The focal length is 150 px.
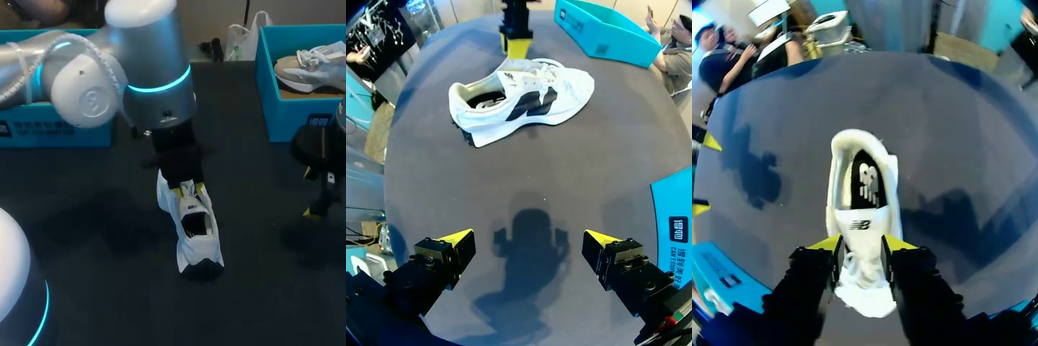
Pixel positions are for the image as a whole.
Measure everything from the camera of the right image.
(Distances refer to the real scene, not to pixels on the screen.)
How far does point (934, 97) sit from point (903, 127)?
10.1 centimetres

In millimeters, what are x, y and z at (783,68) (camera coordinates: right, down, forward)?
(-259, -340, 352)

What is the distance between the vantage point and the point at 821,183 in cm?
26.7

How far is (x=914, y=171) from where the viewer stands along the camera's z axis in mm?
244

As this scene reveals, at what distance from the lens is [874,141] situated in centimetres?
14.9

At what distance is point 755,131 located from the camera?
1.061 ft

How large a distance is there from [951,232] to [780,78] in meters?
0.569

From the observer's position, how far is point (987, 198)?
213 millimetres

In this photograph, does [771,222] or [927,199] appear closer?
[927,199]

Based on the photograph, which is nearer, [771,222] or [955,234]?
[955,234]

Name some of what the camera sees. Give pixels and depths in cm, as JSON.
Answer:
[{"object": "white tongue", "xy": [859, 225], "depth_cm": 14.7}, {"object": "dark insole", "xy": [865, 176], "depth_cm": 21.4}]

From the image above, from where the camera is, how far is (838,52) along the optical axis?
1186 millimetres

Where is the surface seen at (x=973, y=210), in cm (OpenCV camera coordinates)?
(19.3, 6.6, 21.5)

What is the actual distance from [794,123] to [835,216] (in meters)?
0.244

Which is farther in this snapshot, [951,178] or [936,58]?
[936,58]

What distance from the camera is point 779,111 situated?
0.317 meters

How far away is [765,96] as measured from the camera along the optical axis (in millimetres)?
342

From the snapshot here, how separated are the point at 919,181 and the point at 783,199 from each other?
0.853 feet
